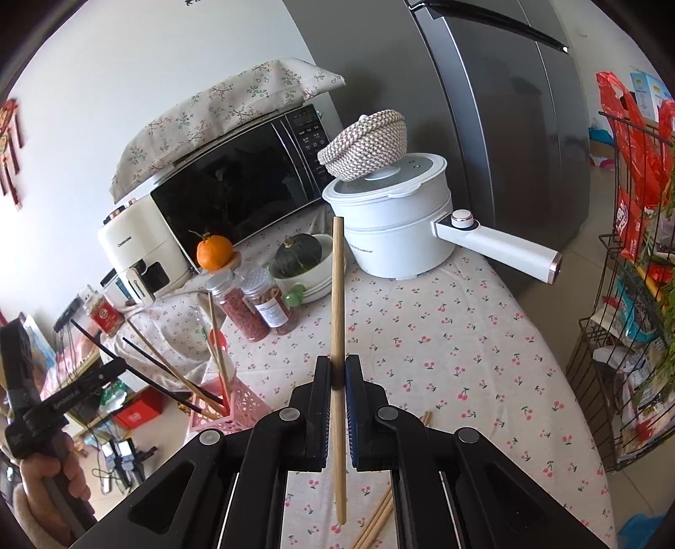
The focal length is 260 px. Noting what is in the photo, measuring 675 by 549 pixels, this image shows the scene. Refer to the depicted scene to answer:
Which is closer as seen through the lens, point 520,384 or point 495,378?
point 520,384

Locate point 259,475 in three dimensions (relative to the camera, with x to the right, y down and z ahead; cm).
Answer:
(-1.8, 4.1, 4.7)

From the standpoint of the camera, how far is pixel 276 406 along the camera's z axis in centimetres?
36.6

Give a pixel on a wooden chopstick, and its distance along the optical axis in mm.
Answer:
(337, 295), 145 mm

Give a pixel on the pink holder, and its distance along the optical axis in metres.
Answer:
(235, 403), 0.277 metres

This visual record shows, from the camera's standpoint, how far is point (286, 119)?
49.8cm

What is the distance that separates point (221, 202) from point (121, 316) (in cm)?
53.1

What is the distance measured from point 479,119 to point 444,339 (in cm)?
40.0

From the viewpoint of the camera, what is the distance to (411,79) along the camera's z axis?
40.1cm

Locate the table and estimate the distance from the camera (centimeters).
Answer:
[464,338], 33.7 centimeters

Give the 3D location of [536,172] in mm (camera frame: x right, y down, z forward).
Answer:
(499, -316, 459)

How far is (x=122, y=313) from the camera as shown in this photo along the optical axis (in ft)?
2.089

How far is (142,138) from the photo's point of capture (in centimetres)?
37.0

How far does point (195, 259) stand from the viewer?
1.901 ft

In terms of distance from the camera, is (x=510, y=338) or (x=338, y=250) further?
(x=510, y=338)

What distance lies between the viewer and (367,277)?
0.521m

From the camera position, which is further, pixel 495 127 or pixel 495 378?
pixel 495 127

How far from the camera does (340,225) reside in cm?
15.8

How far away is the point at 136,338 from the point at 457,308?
83.4 cm

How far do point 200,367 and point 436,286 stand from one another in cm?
70.1
